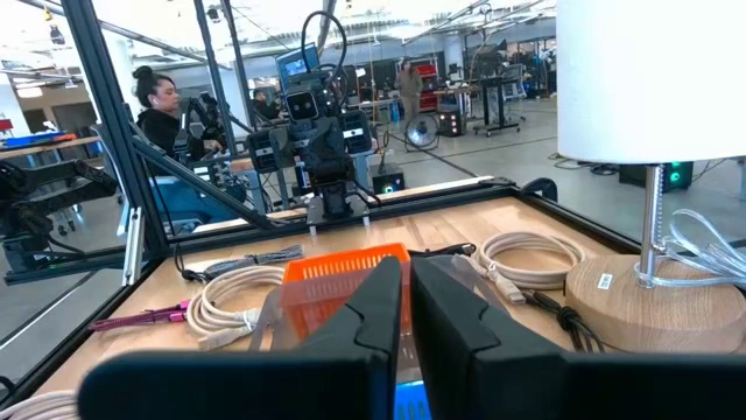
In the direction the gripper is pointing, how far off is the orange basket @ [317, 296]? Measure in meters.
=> Approximately 0.224 m
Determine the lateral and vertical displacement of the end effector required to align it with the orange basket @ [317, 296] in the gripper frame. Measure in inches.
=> Left by 2.5 in; down by 6.2 in
